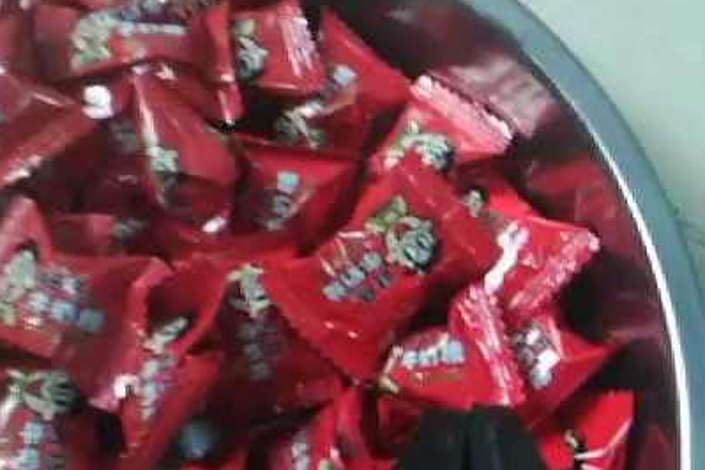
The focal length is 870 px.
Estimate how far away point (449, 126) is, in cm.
20.0
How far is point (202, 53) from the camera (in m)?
0.19
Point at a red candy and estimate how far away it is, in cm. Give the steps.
Pixel: (410, 242)
Edge pixels: (306, 336), (454, 197)
Apparent size = sqrt((454 - 306)^2 + (336 - 197)^2) = 203 px
Actual size ≈ 4.2 cm
Distance = focal length * actual size / apparent size = 870 * 4.2 / 203 = 18.0 cm
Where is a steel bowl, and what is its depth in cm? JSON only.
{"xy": [417, 0], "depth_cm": 19.7}
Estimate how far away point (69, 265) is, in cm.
16.8
